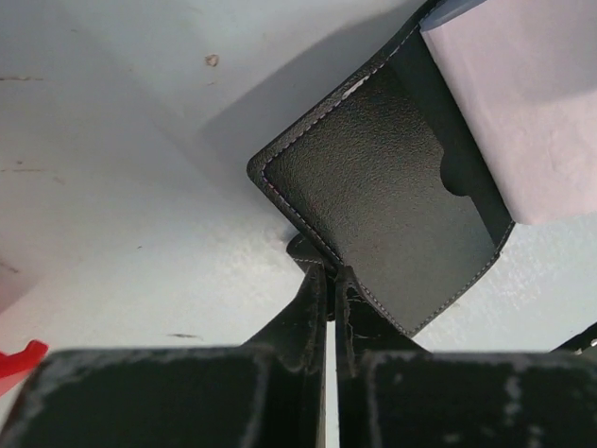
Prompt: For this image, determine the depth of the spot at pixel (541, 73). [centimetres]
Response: around 12.3 centimetres

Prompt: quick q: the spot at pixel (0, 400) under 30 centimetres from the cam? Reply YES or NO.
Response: YES

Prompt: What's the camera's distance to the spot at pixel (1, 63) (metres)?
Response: around 0.126 metres

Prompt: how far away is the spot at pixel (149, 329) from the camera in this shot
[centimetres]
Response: around 18.0 centimetres

